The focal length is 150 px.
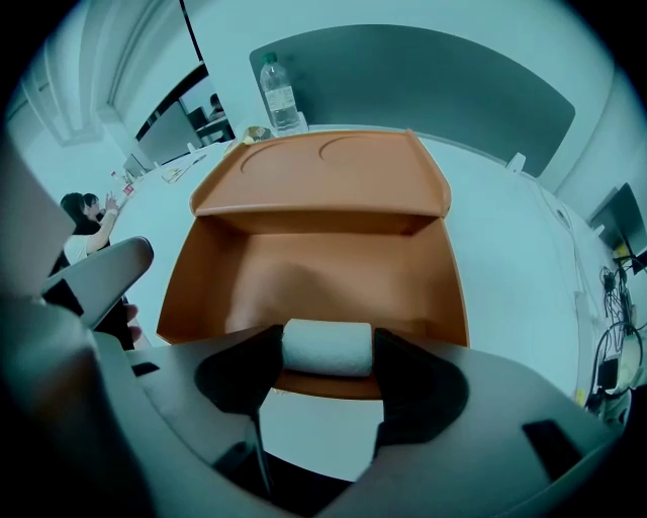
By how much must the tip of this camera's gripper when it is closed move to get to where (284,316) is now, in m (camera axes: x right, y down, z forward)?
(-0.031, 0.007, 0.034)

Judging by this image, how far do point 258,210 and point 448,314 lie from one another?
0.18 m

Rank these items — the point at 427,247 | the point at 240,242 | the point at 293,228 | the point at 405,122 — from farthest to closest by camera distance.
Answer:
the point at 405,122, the point at 240,242, the point at 293,228, the point at 427,247

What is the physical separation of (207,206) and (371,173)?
0.565ft

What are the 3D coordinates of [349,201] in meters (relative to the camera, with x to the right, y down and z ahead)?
(0.020, -0.041, 0.114)

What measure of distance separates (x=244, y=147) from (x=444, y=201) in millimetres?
268

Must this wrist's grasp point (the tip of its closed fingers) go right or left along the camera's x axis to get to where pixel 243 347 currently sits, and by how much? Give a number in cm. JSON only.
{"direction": "left", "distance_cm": 2.9}

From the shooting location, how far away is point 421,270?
131 millimetres

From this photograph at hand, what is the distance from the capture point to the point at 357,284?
0.476 ft

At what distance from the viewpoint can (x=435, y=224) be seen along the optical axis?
0.11 metres

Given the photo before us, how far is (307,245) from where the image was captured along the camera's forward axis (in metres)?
0.17

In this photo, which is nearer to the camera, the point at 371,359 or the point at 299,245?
the point at 371,359

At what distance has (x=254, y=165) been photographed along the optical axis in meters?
0.17

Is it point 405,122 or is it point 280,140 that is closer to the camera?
point 280,140

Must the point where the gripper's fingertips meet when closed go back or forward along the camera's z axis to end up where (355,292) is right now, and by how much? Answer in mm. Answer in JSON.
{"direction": "forward", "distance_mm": 35}

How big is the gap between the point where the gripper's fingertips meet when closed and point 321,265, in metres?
0.07

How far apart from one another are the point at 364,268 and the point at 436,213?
8.2 centimetres

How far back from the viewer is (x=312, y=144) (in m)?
0.17

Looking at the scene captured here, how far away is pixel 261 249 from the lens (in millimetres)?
180

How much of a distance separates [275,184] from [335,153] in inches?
2.99

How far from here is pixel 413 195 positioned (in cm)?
10.8

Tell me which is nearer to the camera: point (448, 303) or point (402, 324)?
point (448, 303)

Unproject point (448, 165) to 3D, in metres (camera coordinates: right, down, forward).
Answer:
(0.253, -0.181, 0.234)

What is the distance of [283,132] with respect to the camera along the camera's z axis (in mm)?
337

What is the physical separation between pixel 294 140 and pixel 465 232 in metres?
0.27

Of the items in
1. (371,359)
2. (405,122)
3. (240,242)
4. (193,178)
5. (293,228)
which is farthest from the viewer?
(193,178)

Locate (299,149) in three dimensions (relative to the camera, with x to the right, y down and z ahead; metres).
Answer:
(-0.030, -0.132, 0.169)
